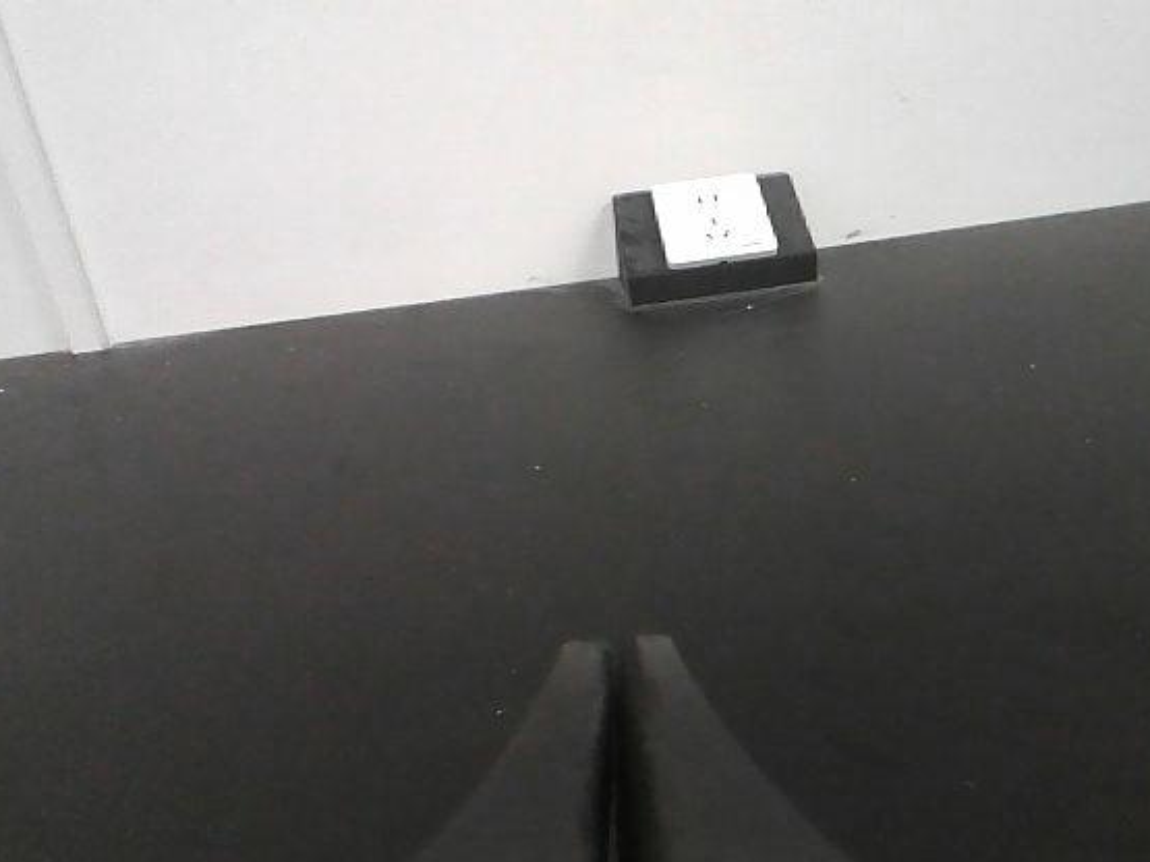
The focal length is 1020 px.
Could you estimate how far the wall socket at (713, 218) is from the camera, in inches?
Close to 31.8in.
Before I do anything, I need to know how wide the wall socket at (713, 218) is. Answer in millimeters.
86mm
